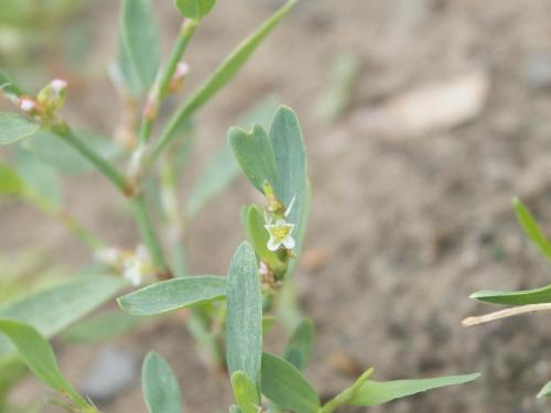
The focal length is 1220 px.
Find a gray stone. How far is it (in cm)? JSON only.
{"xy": [110, 373], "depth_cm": 22.1}
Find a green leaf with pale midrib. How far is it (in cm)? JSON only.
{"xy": [244, 315], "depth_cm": 14.5}
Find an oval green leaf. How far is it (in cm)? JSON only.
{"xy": [291, 167], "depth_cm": 15.1}
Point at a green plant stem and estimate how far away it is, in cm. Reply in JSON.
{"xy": [123, 191], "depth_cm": 18.0}
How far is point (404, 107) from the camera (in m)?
0.26
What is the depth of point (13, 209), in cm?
28.4
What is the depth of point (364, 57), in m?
0.28
